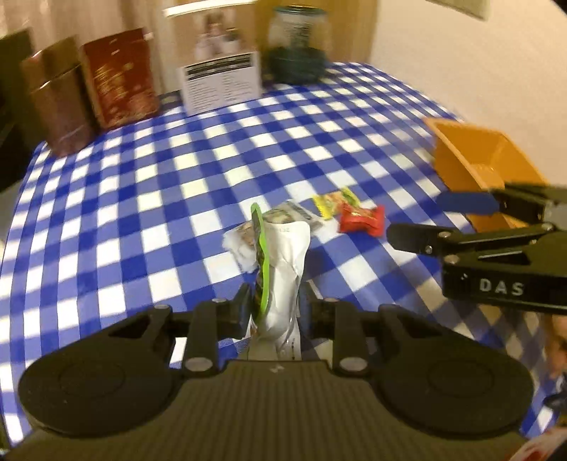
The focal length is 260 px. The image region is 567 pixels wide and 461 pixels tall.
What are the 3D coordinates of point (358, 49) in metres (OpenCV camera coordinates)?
(0.228, -0.477, 0.585)

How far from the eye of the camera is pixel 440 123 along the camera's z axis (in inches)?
11.44

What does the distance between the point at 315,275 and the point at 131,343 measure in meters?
0.18

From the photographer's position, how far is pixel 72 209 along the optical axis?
0.868ft

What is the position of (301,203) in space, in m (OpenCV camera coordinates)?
(0.027, -0.022, 0.281)

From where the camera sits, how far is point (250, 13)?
0.30 metres

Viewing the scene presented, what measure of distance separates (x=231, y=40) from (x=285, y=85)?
168 millimetres

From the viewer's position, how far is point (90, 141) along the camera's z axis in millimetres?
355

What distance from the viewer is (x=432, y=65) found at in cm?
45.4

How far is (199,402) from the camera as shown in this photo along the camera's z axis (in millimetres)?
46

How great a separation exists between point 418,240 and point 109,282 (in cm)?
25.7

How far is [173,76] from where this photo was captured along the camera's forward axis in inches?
17.48

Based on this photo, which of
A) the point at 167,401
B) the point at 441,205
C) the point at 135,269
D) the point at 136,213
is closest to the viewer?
the point at 167,401

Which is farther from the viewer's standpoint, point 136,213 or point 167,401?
point 136,213

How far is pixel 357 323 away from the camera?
3.18 inches

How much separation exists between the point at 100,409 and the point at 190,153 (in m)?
0.34

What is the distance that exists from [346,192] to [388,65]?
0.54 m

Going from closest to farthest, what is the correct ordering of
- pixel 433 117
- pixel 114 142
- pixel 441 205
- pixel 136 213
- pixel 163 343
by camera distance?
pixel 163 343
pixel 441 205
pixel 136 213
pixel 114 142
pixel 433 117

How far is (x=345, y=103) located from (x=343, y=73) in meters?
0.18

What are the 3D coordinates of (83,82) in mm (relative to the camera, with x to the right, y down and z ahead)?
(-311, -229, 297)

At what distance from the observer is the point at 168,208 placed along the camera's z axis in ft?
0.89

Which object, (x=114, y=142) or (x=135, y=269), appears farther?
(x=114, y=142)

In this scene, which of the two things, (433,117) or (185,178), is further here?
(433,117)
